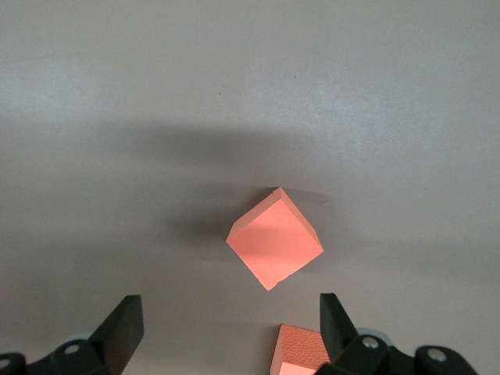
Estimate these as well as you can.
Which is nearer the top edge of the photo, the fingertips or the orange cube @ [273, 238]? The orange cube @ [273, 238] is closer to the top edge than the fingertips.
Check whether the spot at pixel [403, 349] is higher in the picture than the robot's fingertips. No.
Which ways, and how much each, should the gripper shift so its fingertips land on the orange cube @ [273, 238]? 1.2 inches right, 0.3 inches up and 3.7 inches forward in the hand's frame.
